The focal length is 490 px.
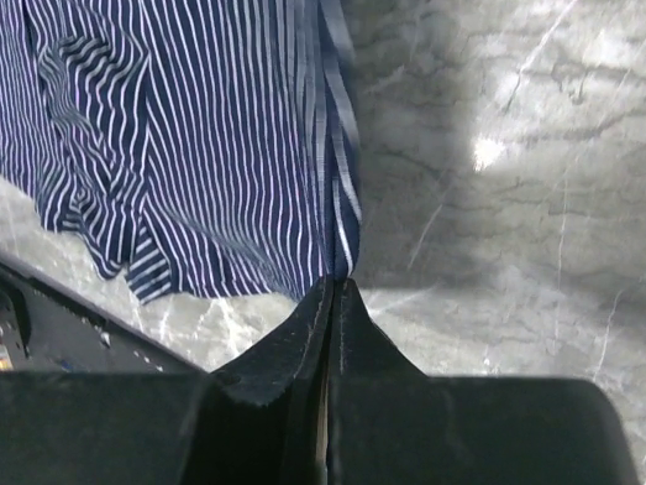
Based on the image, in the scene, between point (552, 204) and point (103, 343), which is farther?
point (103, 343)

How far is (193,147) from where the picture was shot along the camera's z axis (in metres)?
0.23

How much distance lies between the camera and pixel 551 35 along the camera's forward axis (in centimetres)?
13.5

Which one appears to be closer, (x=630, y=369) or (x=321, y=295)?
(x=321, y=295)

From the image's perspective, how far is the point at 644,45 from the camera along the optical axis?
12.3 cm

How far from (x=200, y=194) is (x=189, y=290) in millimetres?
54

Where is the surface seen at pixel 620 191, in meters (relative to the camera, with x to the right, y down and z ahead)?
(0.089, -0.015, 0.139)

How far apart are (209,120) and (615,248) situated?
0.548 feet

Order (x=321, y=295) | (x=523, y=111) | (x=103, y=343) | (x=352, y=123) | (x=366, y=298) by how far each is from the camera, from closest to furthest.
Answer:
1. (x=321, y=295)
2. (x=523, y=111)
3. (x=352, y=123)
4. (x=366, y=298)
5. (x=103, y=343)

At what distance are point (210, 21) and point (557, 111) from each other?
5.46 inches

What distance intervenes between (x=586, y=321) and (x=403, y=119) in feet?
0.31

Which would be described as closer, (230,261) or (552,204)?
(552,204)

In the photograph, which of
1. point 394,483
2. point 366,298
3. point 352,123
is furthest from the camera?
point 366,298

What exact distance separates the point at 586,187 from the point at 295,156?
108mm

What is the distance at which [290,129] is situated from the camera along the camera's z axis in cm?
19.3

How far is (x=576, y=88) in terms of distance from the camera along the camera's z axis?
0.14 m

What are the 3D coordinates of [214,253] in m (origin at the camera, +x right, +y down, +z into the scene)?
(-0.053, 0.005, 0.240)

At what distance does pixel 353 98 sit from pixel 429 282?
7.6 centimetres

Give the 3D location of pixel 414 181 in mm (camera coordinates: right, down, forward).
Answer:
(34, -23, 177)

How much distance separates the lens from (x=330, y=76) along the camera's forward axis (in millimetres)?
170

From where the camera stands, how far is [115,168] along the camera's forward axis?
0.26 meters

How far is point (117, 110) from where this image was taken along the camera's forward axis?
23.6cm

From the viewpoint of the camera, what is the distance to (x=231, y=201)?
0.22 m
